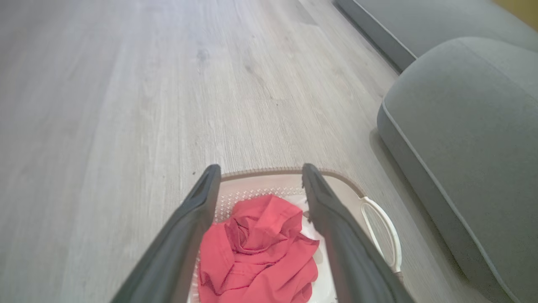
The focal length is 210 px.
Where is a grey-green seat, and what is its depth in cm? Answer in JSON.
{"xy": [458, 116], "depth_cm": 42.4}
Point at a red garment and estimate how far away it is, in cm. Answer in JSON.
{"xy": [258, 268], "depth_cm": 33.6}
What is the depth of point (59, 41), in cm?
62.9
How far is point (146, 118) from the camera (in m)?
0.54
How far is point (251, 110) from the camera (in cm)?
64.4
